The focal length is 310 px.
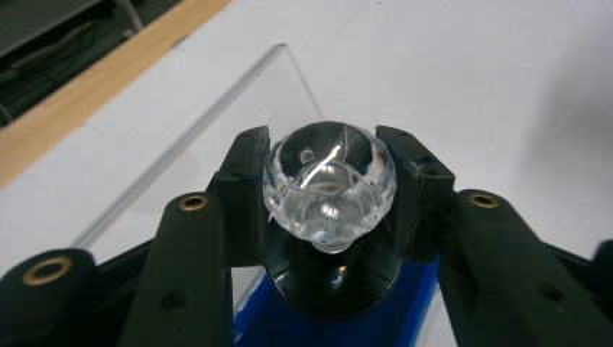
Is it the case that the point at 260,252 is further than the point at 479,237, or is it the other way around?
the point at 260,252

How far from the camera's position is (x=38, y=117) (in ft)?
1.017

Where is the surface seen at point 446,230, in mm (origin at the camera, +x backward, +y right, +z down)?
(-82, 36, 15)

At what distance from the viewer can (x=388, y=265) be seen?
0.103 m

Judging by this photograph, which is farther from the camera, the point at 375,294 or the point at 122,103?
the point at 122,103

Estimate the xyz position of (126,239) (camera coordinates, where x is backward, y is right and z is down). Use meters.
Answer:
(-0.207, -0.120, 0.043)

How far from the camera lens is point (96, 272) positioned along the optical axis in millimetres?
62

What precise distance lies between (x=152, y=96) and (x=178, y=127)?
54 mm

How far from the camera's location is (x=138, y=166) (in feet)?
0.793

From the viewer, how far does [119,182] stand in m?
0.234

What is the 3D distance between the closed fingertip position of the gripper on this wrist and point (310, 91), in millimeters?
178

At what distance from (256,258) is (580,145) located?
0.812 feet

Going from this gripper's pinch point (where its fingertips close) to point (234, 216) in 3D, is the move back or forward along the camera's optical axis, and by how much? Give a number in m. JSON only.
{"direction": "back", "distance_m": 0.025}

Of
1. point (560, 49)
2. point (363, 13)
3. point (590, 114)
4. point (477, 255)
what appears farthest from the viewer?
point (363, 13)

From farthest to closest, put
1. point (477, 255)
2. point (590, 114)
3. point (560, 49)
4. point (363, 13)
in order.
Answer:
point (363, 13) > point (560, 49) > point (590, 114) > point (477, 255)

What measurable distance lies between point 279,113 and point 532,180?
18.9cm

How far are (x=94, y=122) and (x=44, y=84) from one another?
1595mm

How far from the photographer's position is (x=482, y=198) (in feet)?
0.257

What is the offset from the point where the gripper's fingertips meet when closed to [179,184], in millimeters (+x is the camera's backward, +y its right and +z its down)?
(-121, -97, 12)

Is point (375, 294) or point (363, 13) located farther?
point (363, 13)

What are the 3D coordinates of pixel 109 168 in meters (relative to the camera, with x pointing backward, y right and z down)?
(-0.244, -0.155, -0.004)

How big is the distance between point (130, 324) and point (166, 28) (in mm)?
412

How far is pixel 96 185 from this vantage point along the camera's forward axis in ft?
0.771

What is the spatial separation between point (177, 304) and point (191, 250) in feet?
0.038

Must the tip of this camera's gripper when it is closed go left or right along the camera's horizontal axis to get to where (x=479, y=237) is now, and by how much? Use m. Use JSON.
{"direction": "right", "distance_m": 0.031}

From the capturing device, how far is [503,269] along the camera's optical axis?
5.7 centimetres

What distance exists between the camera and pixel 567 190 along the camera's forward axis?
20.0 centimetres
